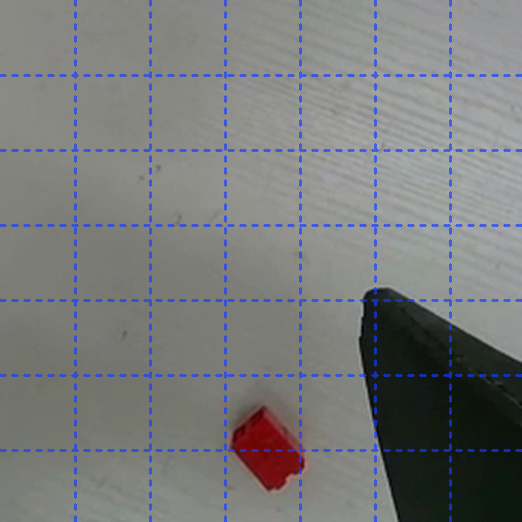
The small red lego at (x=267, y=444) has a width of 25 mm.
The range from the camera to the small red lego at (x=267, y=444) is 273 mm.
